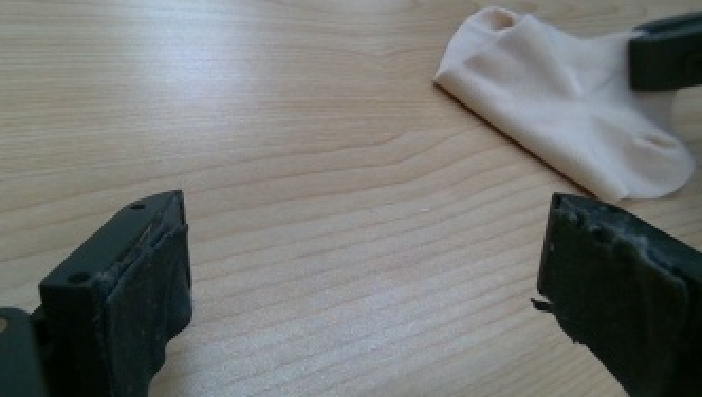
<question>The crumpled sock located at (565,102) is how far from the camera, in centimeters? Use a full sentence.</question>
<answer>The range from the camera to the crumpled sock located at (565,102) is 20.4 centimeters.</answer>
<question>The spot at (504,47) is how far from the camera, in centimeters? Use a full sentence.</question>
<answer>The range from the camera to the spot at (504,47) is 19.8 centimeters.</answer>
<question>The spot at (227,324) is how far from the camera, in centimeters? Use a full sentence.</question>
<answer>The range from the camera to the spot at (227,324) is 11.1 centimeters.</answer>
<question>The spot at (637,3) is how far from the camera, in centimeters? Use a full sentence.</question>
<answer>The range from the camera to the spot at (637,3) is 36.0 centimeters.</answer>
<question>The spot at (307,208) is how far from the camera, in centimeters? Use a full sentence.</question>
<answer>The range from the camera to the spot at (307,208) is 14.2 centimeters.</answer>
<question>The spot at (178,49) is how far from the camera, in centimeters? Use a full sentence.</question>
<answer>The range from the camera to the spot at (178,49) is 17.1 centimeters.</answer>
